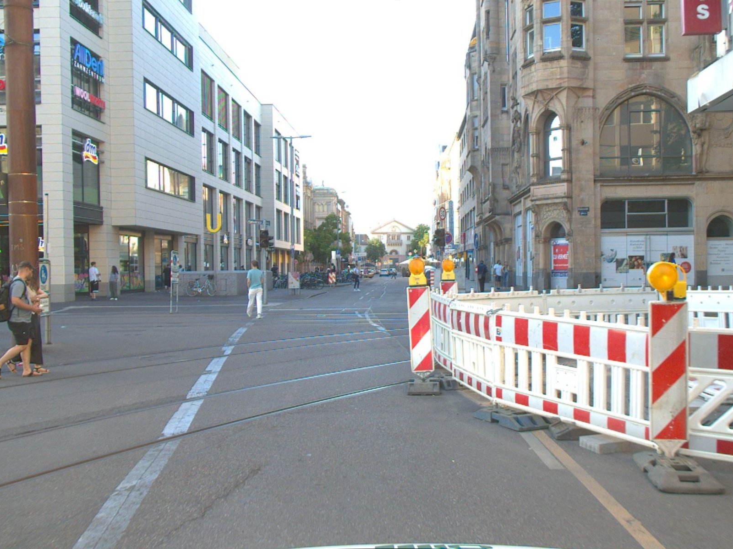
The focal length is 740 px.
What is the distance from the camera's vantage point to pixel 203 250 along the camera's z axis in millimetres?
59140

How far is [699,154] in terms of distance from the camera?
33.9 metres

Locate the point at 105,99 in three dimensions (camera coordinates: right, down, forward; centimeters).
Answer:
(-1409, -900, 4051)

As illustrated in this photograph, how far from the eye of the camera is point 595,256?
113 feet

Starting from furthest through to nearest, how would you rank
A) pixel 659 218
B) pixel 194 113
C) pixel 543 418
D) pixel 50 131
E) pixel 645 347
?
pixel 194 113
pixel 659 218
pixel 50 131
pixel 543 418
pixel 645 347

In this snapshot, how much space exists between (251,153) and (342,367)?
227ft

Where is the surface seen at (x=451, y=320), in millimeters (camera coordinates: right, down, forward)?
(1163, 593, 10101)

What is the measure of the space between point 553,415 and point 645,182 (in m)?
30.2

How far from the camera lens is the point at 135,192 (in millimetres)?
41259

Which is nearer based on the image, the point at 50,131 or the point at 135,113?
the point at 50,131

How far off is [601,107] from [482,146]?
17.0 meters

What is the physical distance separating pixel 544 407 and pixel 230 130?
65401mm

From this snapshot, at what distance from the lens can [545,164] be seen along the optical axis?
35907mm

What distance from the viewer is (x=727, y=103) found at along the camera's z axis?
13.0 m

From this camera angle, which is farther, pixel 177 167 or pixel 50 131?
pixel 177 167

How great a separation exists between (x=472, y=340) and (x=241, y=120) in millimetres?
67987

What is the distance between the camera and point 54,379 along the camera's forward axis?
34.3ft

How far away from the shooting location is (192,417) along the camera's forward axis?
763cm

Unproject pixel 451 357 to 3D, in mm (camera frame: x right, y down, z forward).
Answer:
(1180, 1114, 10287)

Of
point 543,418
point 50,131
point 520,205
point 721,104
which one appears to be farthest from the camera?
point 520,205

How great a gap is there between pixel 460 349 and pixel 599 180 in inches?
1084

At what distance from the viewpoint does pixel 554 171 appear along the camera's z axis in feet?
116

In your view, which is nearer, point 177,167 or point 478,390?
point 478,390
